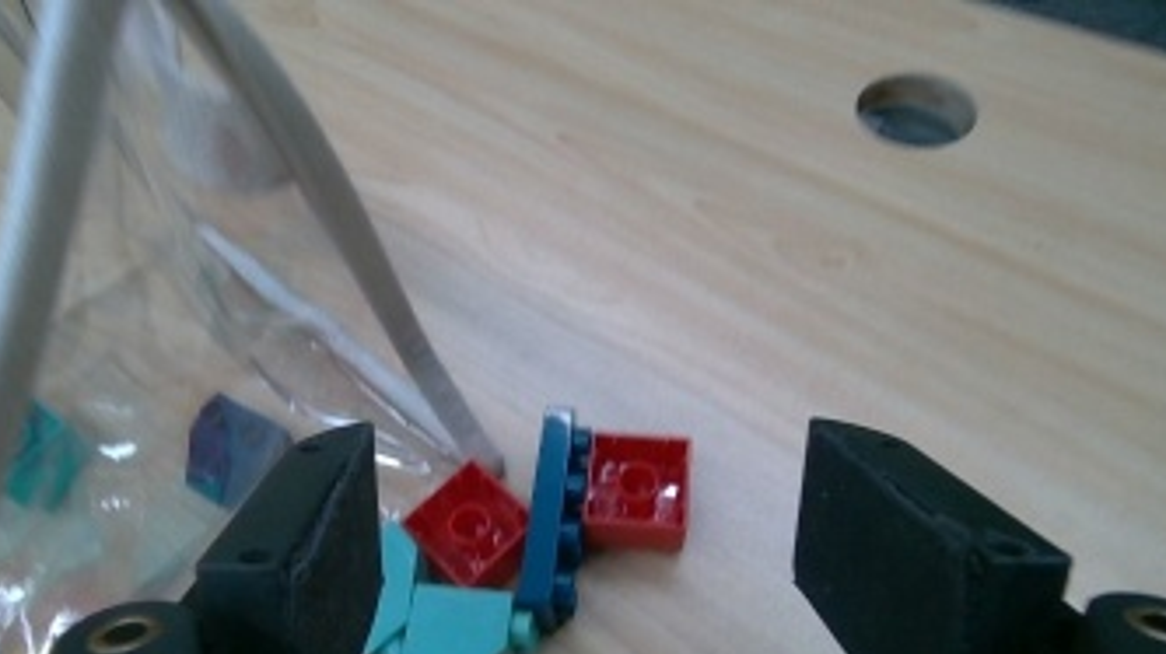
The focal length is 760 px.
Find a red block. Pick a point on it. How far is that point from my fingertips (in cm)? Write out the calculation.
Where the fingertips would meet: pixel (583, 464), depth ≈ 11.2 cm
Red block: pixel (467, 526), depth ≈ 24.0 cm
Forward = object depth - fingertip depth = 24.0 - 11.2 = 12.8 cm
Right of the fingertips ≈ -2.6 cm
Down from the fingertips ≈ 2.7 cm
Total distance = sqrt(forward^2 + right^2 + down^2) = sqrt(12.8^2 + (-2.6)^2 + 2.7^2) = 13.3 cm
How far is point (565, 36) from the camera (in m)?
0.386
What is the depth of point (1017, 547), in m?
0.070
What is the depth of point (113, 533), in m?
0.274
